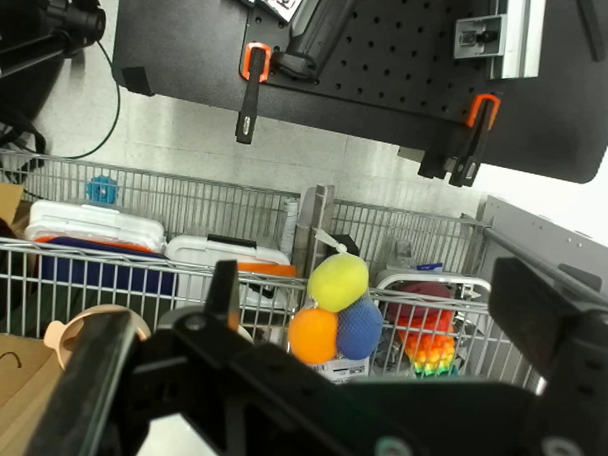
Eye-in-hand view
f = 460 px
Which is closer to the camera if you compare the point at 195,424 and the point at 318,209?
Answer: Closer: the point at 195,424
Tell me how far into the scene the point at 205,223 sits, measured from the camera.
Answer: Estimated at 1.292 m.
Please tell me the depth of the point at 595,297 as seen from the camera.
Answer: Around 0.874 m.
